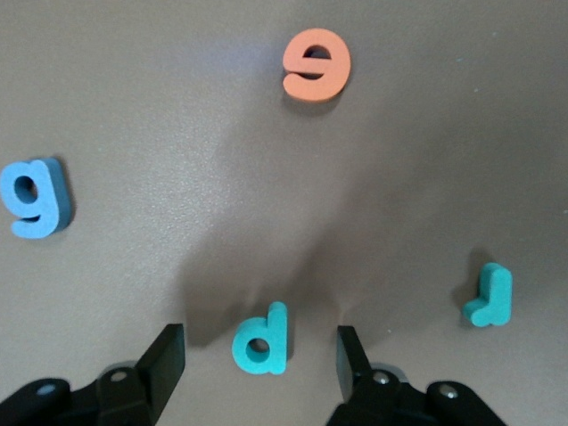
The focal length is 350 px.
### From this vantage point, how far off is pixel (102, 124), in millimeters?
about 146mm

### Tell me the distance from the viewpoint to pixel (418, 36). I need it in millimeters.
about 132mm

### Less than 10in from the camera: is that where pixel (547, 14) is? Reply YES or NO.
YES

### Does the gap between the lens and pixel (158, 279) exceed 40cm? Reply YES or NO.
NO

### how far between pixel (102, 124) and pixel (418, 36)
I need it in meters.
about 0.133m

